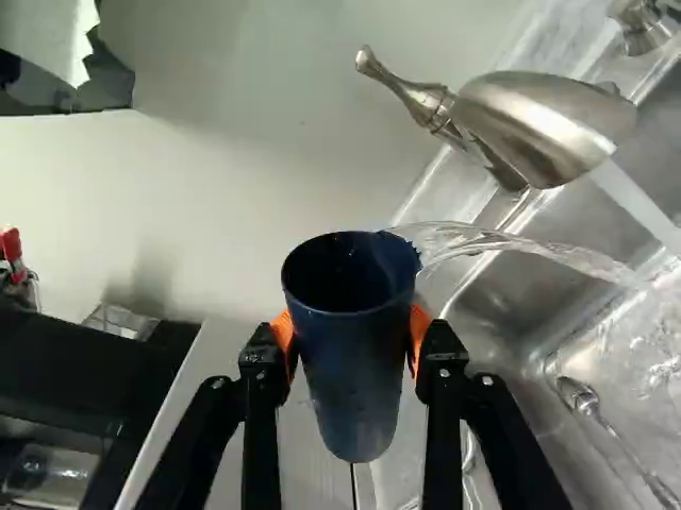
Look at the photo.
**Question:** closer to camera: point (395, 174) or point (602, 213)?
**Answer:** point (602, 213)

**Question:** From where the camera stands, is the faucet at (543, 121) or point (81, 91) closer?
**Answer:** the faucet at (543, 121)

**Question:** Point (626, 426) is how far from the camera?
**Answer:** 11.7 inches

